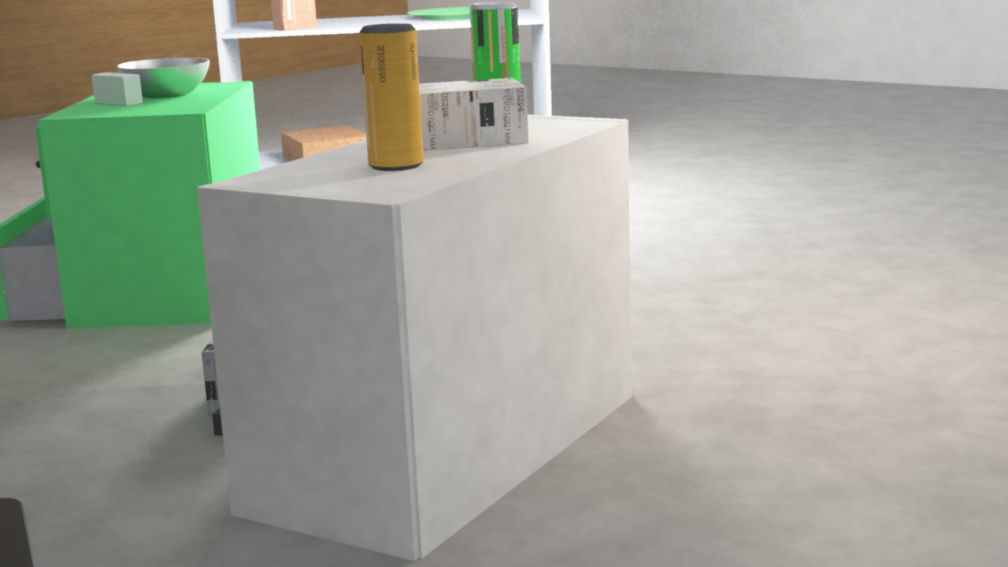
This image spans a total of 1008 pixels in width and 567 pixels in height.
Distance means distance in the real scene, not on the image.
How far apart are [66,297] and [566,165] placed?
89.6 cm

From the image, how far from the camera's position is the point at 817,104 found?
12.091ft

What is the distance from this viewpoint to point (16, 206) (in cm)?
278.6

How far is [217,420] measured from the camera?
4.959ft

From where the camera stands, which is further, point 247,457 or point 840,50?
point 840,50

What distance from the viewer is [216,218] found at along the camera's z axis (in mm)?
1223

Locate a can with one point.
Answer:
(391,96)

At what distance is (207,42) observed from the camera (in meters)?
4.557

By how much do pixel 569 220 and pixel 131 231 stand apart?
0.781 metres

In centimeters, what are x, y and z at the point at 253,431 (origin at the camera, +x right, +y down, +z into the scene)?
(-23.8, 14.0, 127.0)

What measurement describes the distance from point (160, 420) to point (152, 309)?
39.5 cm

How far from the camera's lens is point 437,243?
117.9 centimetres

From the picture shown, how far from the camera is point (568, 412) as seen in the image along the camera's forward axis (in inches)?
56.68

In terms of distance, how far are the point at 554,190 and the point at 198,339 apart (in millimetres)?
714

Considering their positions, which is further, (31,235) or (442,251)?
(31,235)

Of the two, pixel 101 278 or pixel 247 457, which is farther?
pixel 101 278

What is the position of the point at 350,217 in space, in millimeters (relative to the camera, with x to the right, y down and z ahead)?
(-132, -56, 1144)

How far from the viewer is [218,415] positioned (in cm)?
151.0

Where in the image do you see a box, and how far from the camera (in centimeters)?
(473, 113), 136.1 centimeters
